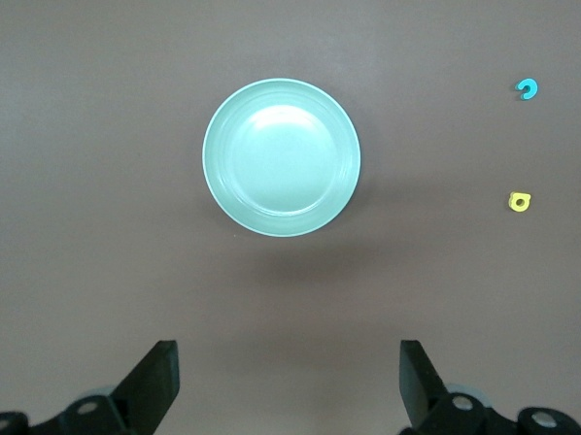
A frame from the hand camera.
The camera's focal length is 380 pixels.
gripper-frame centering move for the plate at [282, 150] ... 3.1 cm to the left; 10.5 cm up
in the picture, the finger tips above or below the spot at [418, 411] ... above
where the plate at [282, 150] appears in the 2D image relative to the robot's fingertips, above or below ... above
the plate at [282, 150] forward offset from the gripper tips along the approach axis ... 33.4 cm
